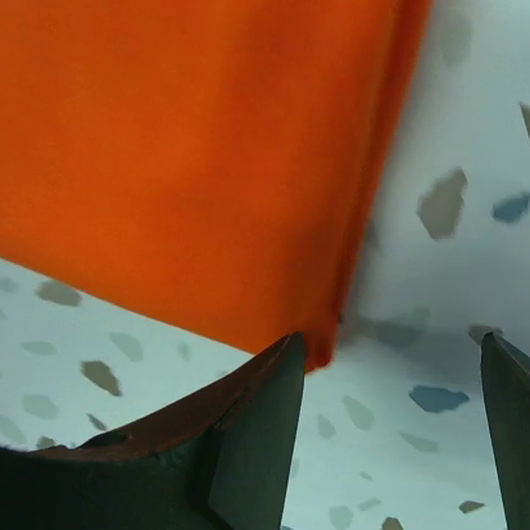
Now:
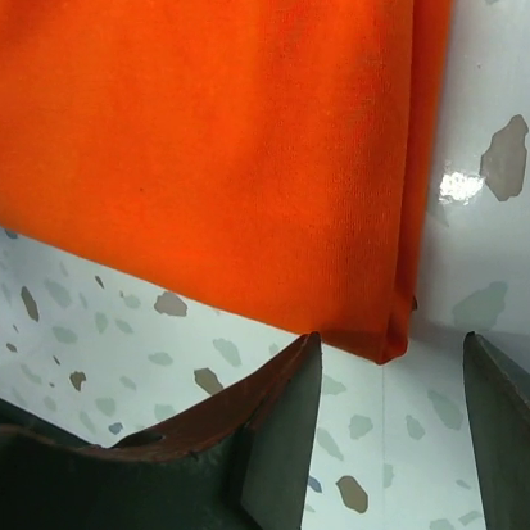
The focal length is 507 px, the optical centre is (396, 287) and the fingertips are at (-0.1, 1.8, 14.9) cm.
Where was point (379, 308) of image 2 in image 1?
[315, 318]
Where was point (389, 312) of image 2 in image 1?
[321, 323]
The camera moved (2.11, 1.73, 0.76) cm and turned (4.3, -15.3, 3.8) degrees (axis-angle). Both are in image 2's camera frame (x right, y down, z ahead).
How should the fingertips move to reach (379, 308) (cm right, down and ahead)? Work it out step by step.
In image 1: (315, 318)
Lens distortion: small
With the camera's turn undone = (315, 318) rotated by (-4.3, 15.3, -3.8) degrees = (455, 357)
Shift in x = 455 - 379 = 76 px
Pixels from centre = 455 - 396 = 59 px
Depth = (focal length * move right - pixels from centre * move ahead) / shift = (507 * 2.11 - 59 * 0.76) / 76 = (1069.77 - 44.84) / 76 = 1024.93 / 76 = 13.5 cm
Right of the camera = (x - centre x) * depth / focal length = (379 - 396) * 13.5 / 507 = -0.5 cm
Down from the camera = (y - centre y) * depth / focal length = (308 - 287) * 13.5 / 507 = 0.6 cm
Offset = (right, down, depth) - fingertips = (-0.5, 0.6, 13.5) - (-0.1, 1.8, 14.9) = (-0.4, -1.2, -1.4) cm
Between the fingers? no
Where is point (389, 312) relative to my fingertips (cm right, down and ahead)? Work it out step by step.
In image 1: (321, 323)
Lens distortion: small
With the camera's turn undone = (321, 323) rotated by (-4.3, 15.3, -3.8) degrees = (461, 362)
Shift in x = 461 - 389 = 72 px
Pixels from centre = 461 - 396 = 65 px
Depth = (focal length * move right - pixels from centre * move ahead) / shift = (507 * 2.11 - 65 * 0.76) / 72 = (1069.77 - 49.4) / 72 = 1020.37 / 72 = 14.2 cm
Right of the camera = (x - centre x) * depth / focal length = (389 - 396) * 14.2 / 507 = -0.2 cm
Down from the camera = (y - centre y) * depth / focal length = (312 - 287) * 14.2 / 507 = 0.7 cm
Offset = (right, down, depth) - fingertips = (-0.2, 0.7, 14.2) - (-0.1, 1.8, 14.9) = (-0.1, -1.1, -0.7) cm
Between the fingers? maybe
